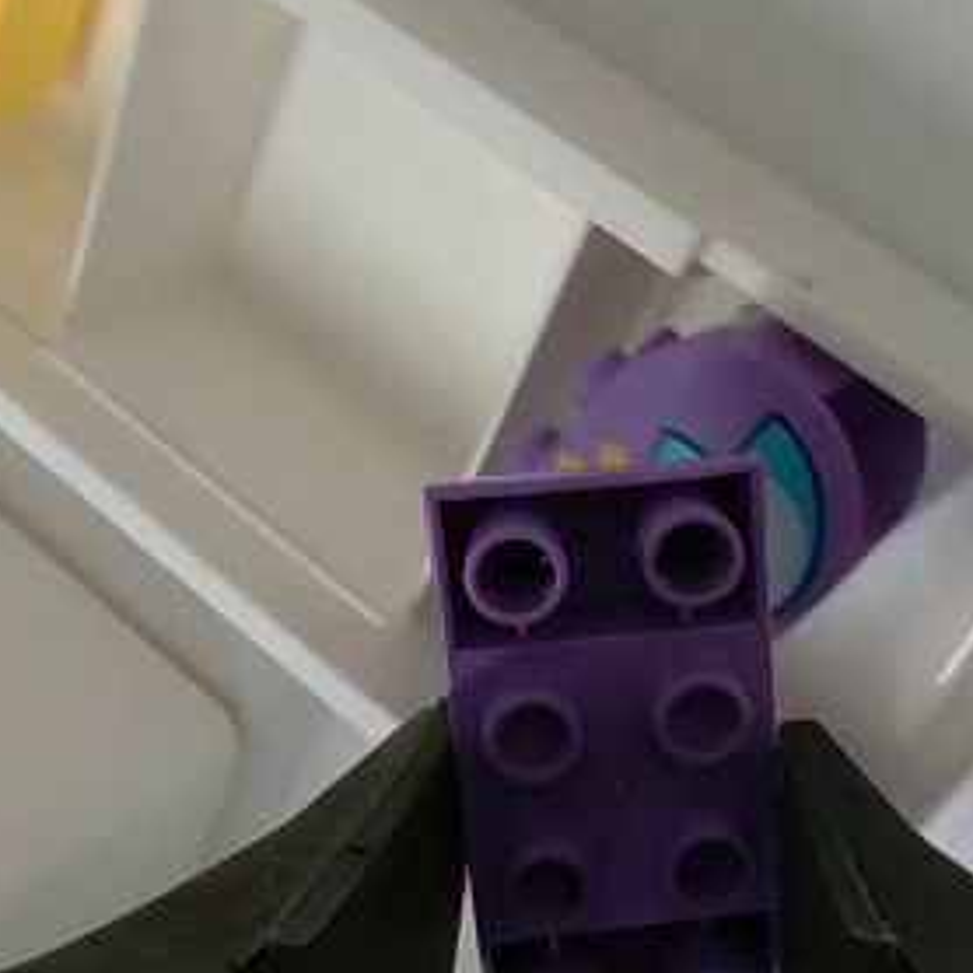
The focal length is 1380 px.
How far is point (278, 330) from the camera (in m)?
0.273
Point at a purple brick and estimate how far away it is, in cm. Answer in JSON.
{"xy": [600, 593], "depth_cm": 13.3}
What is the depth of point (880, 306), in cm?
18.7
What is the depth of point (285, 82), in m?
0.253
